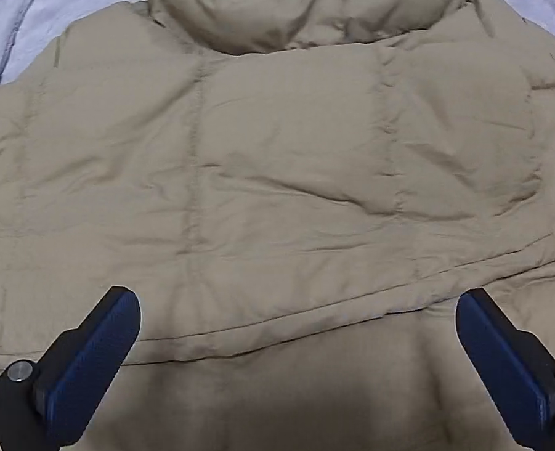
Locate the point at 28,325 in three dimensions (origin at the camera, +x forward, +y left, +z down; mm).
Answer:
(155, 122, 53)

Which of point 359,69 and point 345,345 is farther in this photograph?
point 359,69

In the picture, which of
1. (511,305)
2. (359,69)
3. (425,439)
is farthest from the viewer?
(359,69)

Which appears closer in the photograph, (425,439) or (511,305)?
(425,439)

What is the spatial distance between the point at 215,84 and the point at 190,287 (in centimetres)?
10.4

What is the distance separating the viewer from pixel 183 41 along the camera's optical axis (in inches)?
8.47

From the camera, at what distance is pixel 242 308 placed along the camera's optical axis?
156mm

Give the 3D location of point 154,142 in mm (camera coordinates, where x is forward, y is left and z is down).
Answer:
(177, 60, -39)

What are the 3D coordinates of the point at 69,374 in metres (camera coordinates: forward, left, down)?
(0.071, 0.046, 0.034)

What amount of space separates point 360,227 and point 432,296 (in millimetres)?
48

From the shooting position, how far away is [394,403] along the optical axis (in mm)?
139

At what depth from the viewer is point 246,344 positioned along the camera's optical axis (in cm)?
15.4

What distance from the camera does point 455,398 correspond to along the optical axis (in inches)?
5.51

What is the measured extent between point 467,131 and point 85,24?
0.830ft

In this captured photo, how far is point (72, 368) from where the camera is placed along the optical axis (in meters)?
0.073

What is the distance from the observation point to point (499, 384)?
76 mm

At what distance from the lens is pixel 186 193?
0.168 metres

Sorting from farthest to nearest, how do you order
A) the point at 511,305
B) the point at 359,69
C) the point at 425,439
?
the point at 359,69 > the point at 511,305 > the point at 425,439

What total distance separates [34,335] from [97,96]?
129 mm

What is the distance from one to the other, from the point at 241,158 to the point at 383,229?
74 millimetres

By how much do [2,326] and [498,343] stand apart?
0.208 metres

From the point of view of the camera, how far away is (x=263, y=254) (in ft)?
0.532
